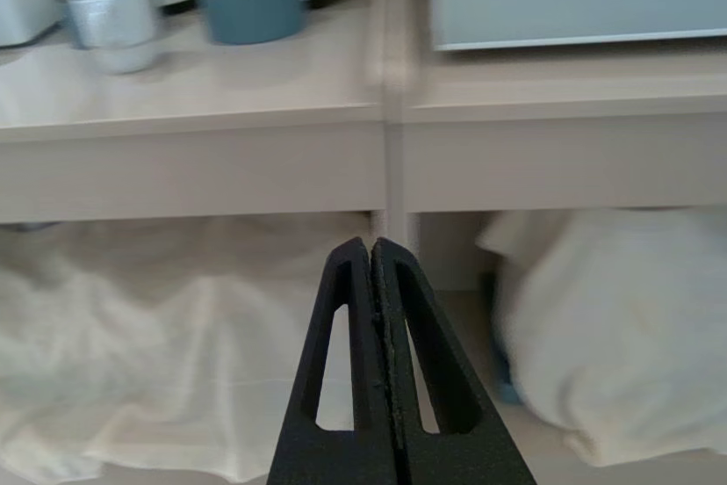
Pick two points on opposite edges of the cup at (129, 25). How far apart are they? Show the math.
Real size ≈ 8.4 cm
Edge pixels: (77, 36), (161, 19)
Size in the image = √((161 - 77)² + (36 - 19)²) = 86 px
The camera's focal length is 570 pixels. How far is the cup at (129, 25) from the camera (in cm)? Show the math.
Distance from the camera = focal length · real size / size in the image = 570 · 8.4 / 86 = 55.7 cm
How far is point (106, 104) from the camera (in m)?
0.521
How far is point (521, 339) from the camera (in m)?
0.728
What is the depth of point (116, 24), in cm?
54.6
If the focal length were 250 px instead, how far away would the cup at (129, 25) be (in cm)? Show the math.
Distance from the camera = focal length · real size / size in the image = 250 · 8.4 / 86 = 24.4 cm
